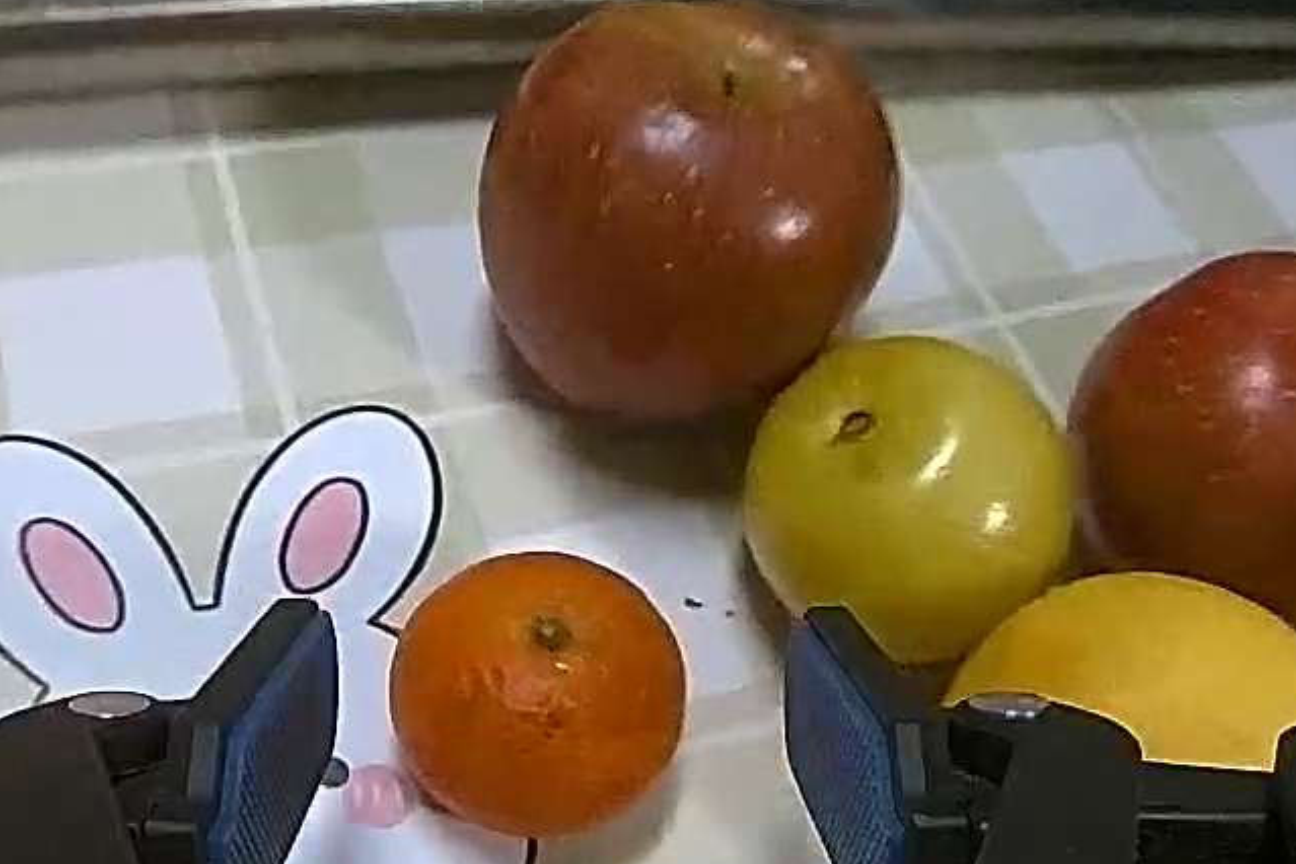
> Approaching the yellow-green fruit at (x=901, y=499) to sweep it apart from the dark red apple: come at it from the left or right, in camera terms?
Left.
> To check whether a tray fits between them, you run a ruler from the dark red apple toward the yellow-green fruit at (x=901, y=499). Which way in the picture does it point, left or right?
Right.
